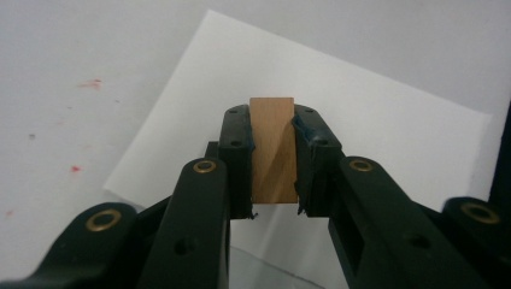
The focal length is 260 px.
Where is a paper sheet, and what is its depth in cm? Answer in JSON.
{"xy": [397, 125], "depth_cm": 12.5}
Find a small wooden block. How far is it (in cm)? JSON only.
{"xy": [271, 111], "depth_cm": 9.8}
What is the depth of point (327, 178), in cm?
8.3
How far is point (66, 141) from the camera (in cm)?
12.7
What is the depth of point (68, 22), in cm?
14.0
